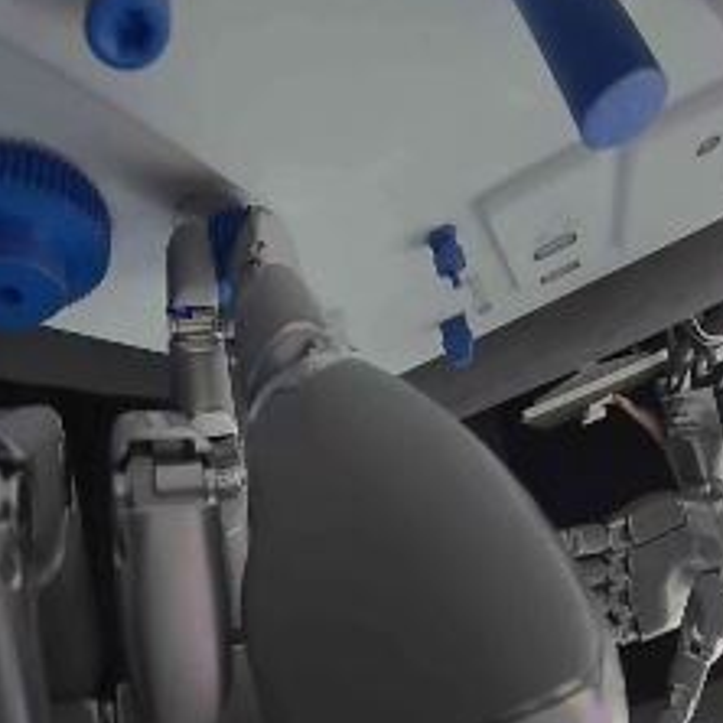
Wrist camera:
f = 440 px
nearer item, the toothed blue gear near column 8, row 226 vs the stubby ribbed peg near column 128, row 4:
the stubby ribbed peg
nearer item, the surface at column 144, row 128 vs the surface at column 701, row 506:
the surface at column 144, row 128
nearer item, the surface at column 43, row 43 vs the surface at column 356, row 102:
the surface at column 43, row 43
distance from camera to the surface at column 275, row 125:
11.6cm
